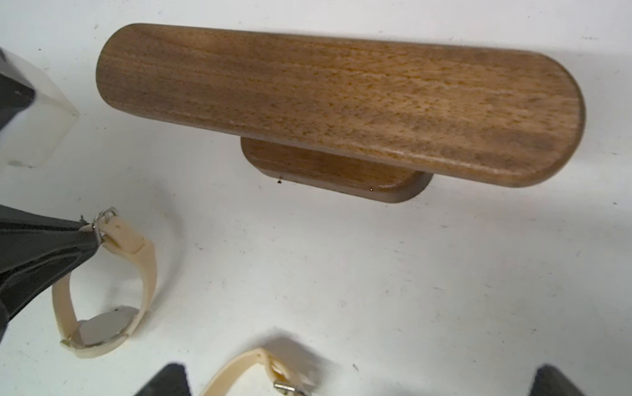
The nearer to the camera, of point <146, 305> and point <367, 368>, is point <367, 368>.
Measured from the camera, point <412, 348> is 21.7cm away.
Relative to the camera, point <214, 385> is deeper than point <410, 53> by 6.9cm.
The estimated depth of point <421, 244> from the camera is 23.2cm.
